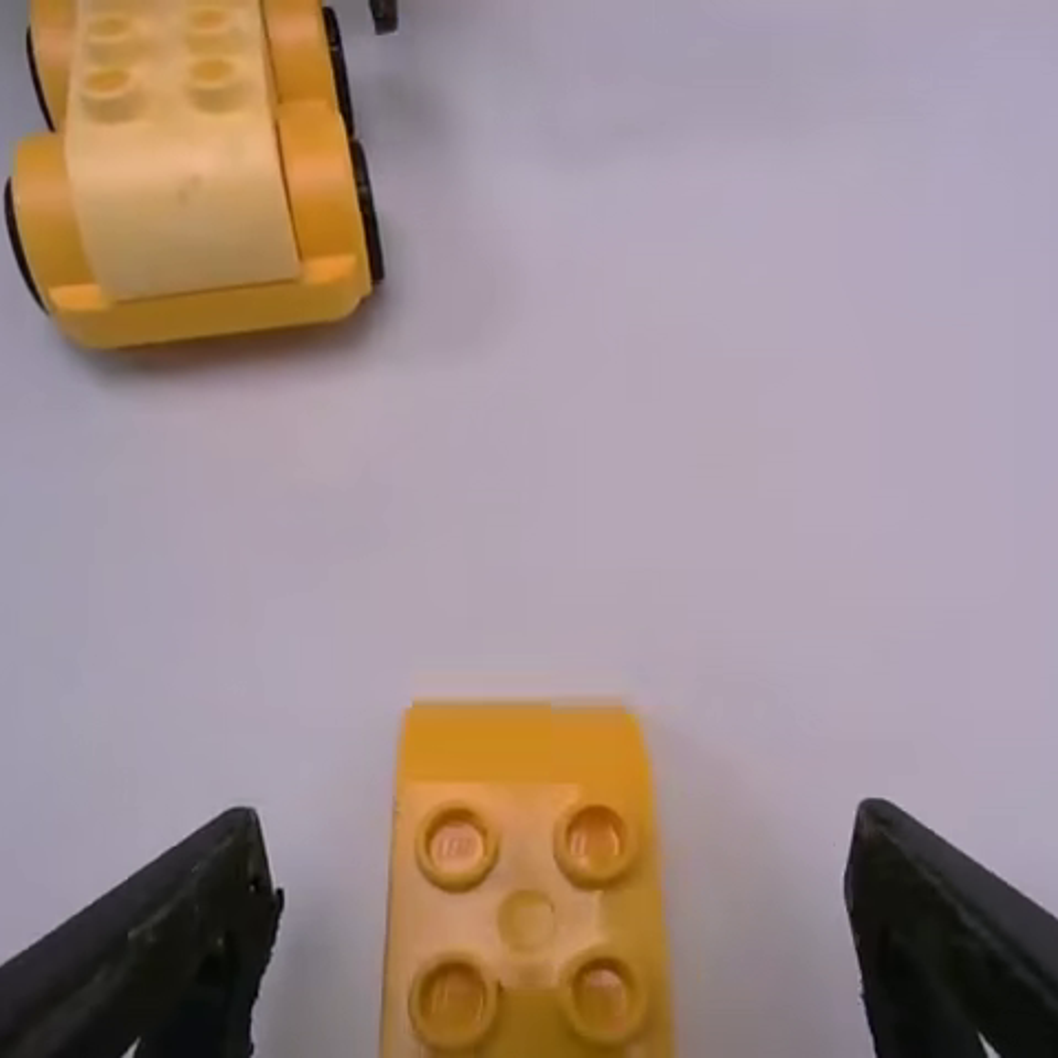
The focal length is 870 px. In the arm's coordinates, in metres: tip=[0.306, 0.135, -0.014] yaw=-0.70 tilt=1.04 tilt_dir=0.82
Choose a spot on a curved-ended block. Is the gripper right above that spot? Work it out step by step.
Curved-ended block: pixel (525, 884)
Where the gripper would land: (558, 861)
Error right in the image: about -0.004 m
Error up in the image: about -0.002 m
Image right, in the arm's axes = (cos(yaw), sin(yaw)) = (cos(-0.70), sin(-0.70)) = (0.765, -0.644)
Image up, in the arm's axes = (-sin(yaw), cos(yaw)) = (0.644, 0.765)
Move = error right * image right + error up * image up = -0.004 * (0.765, -0.644) + (-0.002) * (0.644, 0.765) = (-0.004, 0.001) m
Goal = tip + move = (0.306, 0.135) + (-0.004, 0.001) = (0.302, 0.136) m
Length of the move = sqrt((-0.004)^2 + 0.001^2) = 0.004 m
Lined up (within 0.02 m)? 0.004 < 0.02, so yes
